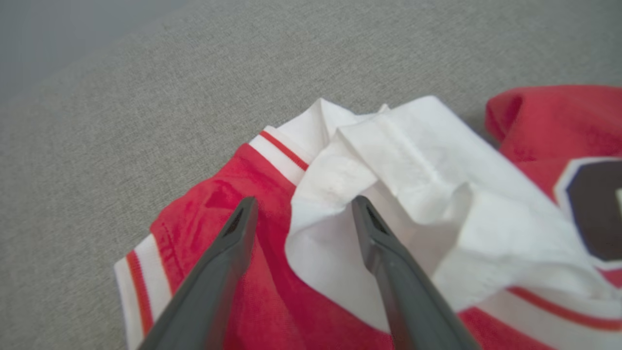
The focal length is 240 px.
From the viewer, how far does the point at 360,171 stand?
95 mm

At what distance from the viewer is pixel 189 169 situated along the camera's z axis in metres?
0.132

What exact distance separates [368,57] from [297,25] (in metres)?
0.061

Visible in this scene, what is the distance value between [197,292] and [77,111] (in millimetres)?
169

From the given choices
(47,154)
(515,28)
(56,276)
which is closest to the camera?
(56,276)

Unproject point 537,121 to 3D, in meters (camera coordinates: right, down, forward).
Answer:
(0.084, -0.018, 0.085)

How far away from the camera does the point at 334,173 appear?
94mm

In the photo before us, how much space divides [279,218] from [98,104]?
147mm

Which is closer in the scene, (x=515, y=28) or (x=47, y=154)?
(x=47, y=154)

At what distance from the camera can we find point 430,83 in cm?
15.5

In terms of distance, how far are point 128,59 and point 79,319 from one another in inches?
6.56

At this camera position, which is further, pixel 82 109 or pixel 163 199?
pixel 82 109

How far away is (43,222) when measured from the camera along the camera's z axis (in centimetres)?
12.2

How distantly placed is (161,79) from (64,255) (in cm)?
11.5

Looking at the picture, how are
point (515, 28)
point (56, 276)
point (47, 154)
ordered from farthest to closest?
point (515, 28) → point (47, 154) → point (56, 276)

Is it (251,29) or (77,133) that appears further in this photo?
(251,29)

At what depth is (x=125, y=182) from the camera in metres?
0.130

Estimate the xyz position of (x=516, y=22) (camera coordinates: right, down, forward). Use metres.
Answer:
(0.170, -0.121, 0.186)

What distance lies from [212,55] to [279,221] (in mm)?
131

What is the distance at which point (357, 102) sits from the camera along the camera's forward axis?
14.8 centimetres

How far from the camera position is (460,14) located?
0.186 meters

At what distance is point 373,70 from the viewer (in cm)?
15.9

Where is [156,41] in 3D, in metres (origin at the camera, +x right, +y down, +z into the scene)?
(-0.116, -0.097, 0.178)
